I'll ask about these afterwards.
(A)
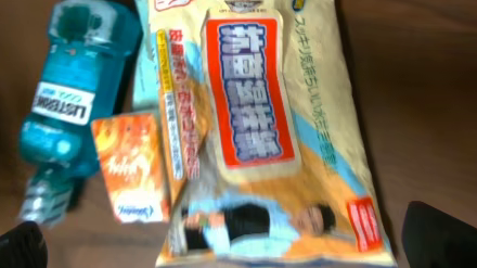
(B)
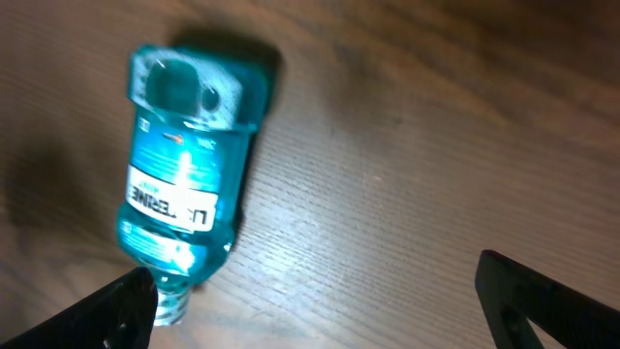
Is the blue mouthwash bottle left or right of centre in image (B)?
left

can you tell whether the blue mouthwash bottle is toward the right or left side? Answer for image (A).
left

